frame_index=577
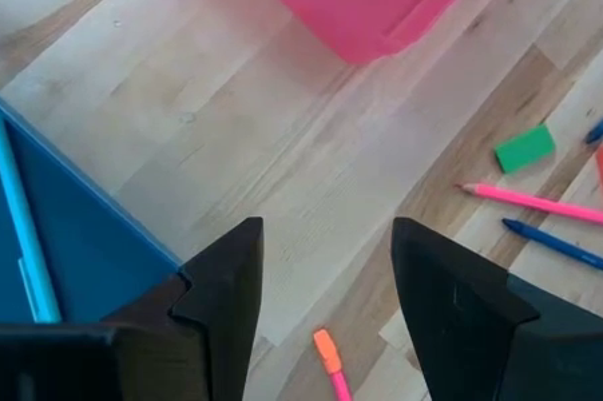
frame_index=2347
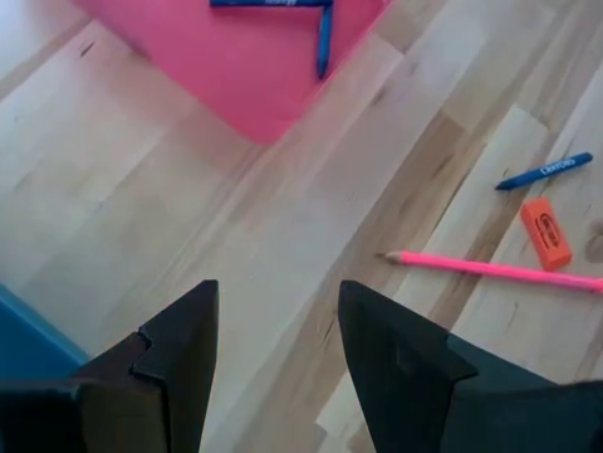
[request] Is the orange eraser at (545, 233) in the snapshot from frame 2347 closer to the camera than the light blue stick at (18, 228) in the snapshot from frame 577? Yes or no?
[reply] no
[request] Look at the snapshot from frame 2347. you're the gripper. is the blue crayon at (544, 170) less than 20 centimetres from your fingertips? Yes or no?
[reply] no
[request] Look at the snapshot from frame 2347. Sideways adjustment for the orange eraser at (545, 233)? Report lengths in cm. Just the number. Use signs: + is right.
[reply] 20.1
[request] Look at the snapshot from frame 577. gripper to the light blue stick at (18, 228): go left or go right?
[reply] left
